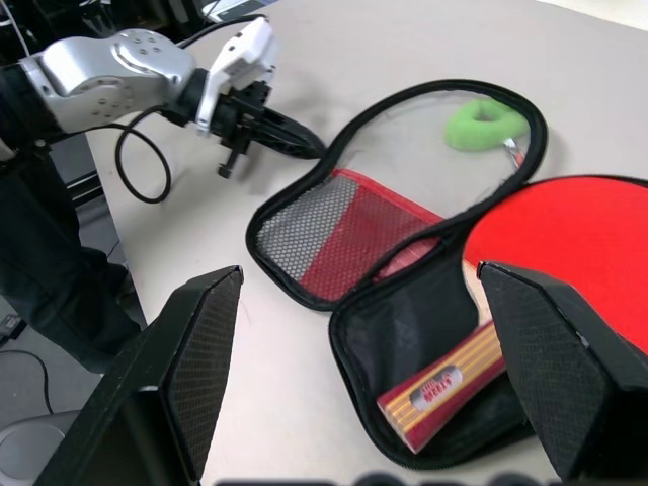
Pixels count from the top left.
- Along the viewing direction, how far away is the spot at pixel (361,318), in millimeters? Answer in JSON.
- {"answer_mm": 276}
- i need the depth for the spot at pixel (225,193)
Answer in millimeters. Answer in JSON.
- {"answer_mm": 415}
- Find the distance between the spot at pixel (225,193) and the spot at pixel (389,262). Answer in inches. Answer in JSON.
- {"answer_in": 7.9}
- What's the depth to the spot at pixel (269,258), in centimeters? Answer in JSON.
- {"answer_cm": 33.8}
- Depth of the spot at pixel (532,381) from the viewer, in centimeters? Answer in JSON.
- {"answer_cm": 8.0}
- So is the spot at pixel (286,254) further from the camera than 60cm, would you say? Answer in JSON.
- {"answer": false}
